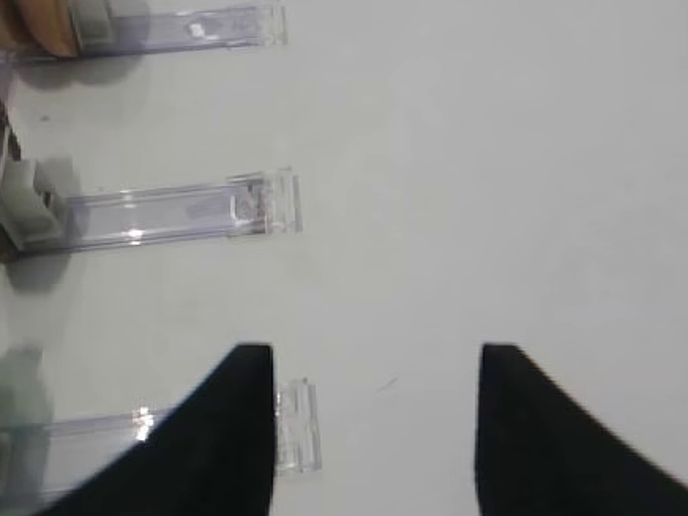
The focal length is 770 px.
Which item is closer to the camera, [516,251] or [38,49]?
[516,251]

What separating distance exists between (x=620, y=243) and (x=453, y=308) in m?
0.096

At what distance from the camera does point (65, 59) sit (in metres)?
0.451

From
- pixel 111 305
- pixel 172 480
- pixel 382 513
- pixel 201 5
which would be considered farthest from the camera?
pixel 201 5

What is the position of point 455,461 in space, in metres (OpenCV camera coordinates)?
(0.045, 0.083, 0.314)

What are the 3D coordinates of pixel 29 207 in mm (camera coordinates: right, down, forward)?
(-138, -22, 347)

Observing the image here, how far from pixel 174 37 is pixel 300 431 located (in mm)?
273

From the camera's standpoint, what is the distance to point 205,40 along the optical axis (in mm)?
473

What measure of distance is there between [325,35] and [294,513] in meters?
0.295

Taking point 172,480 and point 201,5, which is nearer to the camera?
point 172,480

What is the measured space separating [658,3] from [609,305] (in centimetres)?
24.4

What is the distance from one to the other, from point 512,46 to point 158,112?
0.709 ft

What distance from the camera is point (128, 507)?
0.241 feet

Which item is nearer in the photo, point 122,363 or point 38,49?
point 122,363

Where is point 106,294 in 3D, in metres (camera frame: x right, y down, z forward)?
(-0.109, 0.016, 0.360)

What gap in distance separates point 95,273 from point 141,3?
0.697 ft

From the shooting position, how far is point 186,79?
1.485 ft

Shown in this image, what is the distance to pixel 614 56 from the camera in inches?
18.28

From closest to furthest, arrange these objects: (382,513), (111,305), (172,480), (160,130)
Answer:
(172,480) < (382,513) < (111,305) < (160,130)

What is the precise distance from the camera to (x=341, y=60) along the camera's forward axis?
46.3cm

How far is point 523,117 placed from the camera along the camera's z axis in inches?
17.07

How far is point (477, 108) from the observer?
0.438 meters

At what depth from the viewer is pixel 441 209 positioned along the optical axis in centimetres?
39.2
